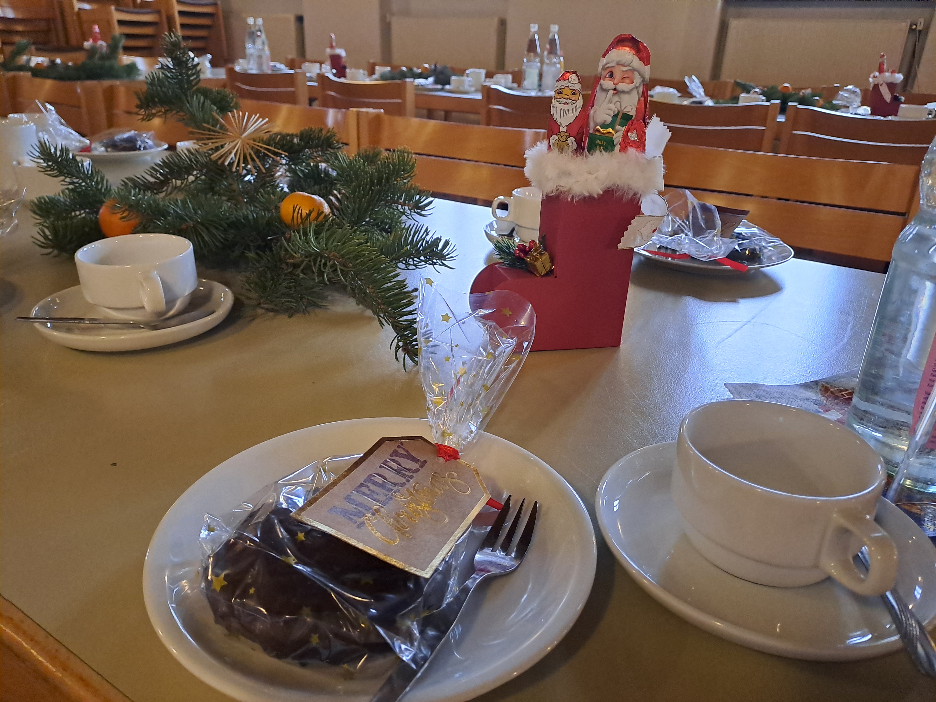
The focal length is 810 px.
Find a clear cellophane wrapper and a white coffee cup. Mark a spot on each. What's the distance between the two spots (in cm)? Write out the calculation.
Clear cellophane wrapper: pixel (330, 574), depth ≈ 32.4 cm
White coffee cup: pixel (782, 495), depth ≈ 32.9 cm
Difference across the image ≈ 18.5 cm
Depth difference = 32.9 - 32.4 = 0.5 cm
Straight-line distance = √(difference across the image² + depth difference²) = √(18.5² + 0.5²) = 18.5 cm
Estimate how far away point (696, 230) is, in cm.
72.1
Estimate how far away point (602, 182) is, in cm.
51.7
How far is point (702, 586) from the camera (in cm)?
35.3
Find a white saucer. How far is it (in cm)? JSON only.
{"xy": [126, 334], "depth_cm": 53.8}
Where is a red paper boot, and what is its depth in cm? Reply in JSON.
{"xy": [576, 272], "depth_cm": 55.0}
